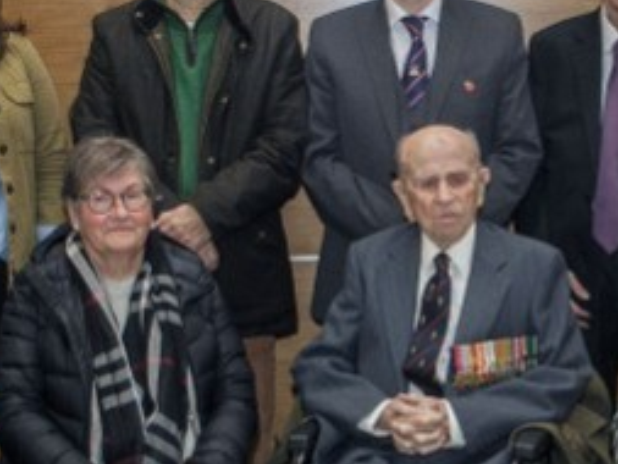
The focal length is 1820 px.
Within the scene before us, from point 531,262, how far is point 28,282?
983 mm

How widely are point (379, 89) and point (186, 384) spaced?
929 mm

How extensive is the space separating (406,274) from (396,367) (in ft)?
0.62

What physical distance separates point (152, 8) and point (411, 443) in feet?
4.43

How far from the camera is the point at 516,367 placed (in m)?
3.57

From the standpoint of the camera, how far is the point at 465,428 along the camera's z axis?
3451mm

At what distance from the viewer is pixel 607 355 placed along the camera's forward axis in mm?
4140

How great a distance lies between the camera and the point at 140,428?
3537 mm

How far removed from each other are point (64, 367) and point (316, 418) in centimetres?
49

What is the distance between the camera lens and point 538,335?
3593mm

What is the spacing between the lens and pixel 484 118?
412 cm

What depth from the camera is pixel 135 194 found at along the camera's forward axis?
3.56 metres

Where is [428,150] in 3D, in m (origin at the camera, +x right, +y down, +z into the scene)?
(0.24, -0.16, 3.58)

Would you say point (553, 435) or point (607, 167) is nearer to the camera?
point (553, 435)

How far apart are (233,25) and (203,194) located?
16.5 inches

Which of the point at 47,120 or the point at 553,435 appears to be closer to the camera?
the point at 553,435

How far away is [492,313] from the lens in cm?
358

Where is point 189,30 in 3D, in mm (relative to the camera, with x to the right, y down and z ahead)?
(-269, -459, 4263)

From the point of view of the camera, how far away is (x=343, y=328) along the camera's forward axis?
145 inches

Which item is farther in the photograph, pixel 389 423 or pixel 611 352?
pixel 611 352

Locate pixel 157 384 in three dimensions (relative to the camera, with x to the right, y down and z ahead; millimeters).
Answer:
(-291, 296, 3555)
